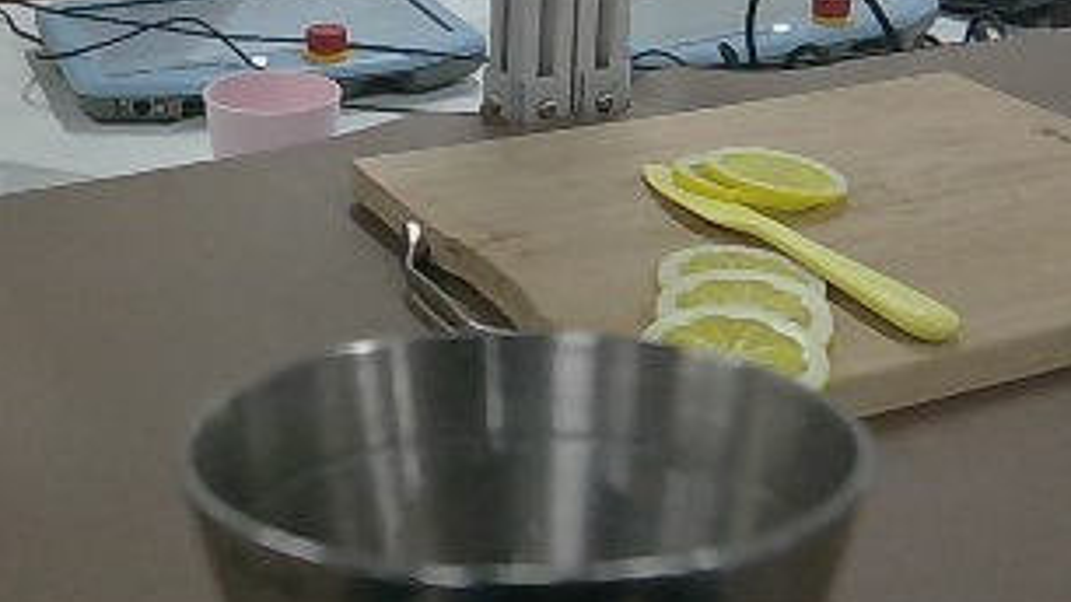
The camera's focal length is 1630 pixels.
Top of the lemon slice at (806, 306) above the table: 3 cm
